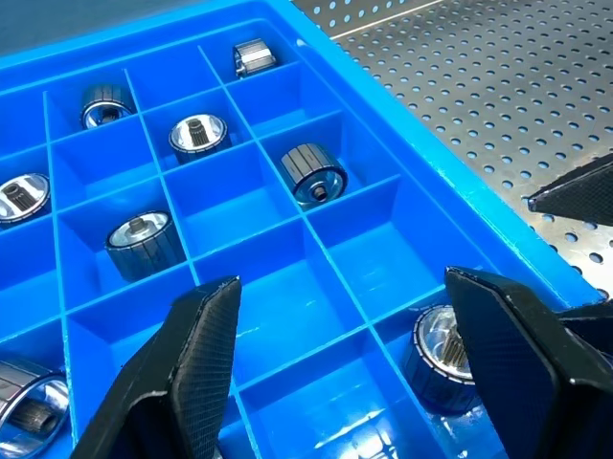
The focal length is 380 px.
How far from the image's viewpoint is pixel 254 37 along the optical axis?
0.866 ft

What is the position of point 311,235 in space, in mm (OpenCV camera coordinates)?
(2, 1, 160)

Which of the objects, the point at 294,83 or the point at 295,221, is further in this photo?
the point at 294,83

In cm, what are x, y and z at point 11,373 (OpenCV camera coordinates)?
(-11.0, 5.2, 13.8)

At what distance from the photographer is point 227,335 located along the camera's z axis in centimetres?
9.1

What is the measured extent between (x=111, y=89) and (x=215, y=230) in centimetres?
12.1

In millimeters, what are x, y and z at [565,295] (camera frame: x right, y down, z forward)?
(80, 19, 116)

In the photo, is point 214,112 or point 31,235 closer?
point 31,235

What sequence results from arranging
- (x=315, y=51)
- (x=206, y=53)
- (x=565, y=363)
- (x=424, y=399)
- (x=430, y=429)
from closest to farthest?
1. (x=565, y=363)
2. (x=430, y=429)
3. (x=424, y=399)
4. (x=315, y=51)
5. (x=206, y=53)

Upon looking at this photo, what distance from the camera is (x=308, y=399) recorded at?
0.153 m

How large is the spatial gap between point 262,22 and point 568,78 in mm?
235

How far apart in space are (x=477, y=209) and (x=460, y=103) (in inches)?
6.85

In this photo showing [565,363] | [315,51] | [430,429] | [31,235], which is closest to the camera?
[565,363]

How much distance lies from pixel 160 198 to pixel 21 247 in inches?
2.71

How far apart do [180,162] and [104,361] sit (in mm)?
117

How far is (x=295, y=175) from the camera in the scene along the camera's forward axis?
18.5cm

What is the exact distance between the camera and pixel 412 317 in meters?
0.151

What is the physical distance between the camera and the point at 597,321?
0.090m

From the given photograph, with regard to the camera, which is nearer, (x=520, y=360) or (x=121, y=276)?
(x=520, y=360)

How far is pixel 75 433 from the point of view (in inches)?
4.72

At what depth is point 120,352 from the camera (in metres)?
0.169

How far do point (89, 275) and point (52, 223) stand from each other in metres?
0.031

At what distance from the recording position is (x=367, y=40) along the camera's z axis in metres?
0.332
